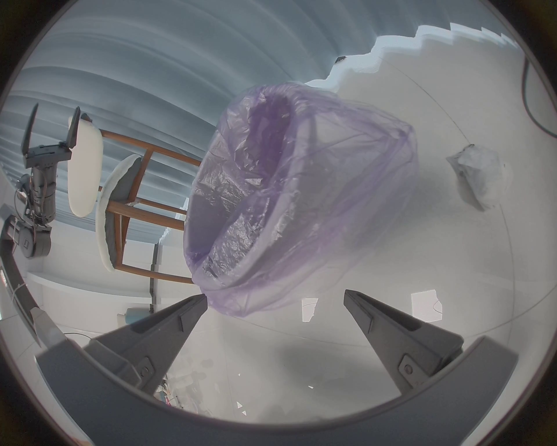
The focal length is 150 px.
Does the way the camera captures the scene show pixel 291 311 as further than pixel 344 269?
Yes

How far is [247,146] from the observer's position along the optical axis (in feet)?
0.614

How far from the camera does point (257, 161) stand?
0.630 feet

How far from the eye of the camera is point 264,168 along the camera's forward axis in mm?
193

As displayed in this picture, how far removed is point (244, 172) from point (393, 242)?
0.265 meters

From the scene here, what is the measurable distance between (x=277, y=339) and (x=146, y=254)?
3.525 meters

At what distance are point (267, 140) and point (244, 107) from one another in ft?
0.175

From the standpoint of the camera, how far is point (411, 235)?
196mm

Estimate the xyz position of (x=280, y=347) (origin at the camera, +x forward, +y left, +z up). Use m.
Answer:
(0.309, -0.007, -0.308)

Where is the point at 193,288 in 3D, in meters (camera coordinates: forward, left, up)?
(0.766, 0.492, -0.378)

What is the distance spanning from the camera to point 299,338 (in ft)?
0.935

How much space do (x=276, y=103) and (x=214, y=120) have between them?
1.759 feet

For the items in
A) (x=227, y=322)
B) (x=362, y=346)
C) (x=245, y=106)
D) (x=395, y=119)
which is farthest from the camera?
(x=227, y=322)

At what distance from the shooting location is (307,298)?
0.990ft

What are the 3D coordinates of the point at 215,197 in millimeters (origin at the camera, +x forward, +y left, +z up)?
(223, 98, 41)

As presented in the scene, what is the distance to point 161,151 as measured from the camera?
1.651 feet

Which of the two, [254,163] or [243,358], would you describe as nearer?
[254,163]

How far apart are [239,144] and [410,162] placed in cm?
29.7

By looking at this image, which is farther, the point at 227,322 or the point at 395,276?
the point at 227,322

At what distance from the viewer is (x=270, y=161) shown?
18.7 centimetres

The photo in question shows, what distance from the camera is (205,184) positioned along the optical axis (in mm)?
222

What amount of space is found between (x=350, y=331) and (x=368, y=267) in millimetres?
123

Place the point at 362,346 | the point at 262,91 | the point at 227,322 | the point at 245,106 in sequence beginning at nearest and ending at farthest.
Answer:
the point at 262,91, the point at 245,106, the point at 362,346, the point at 227,322
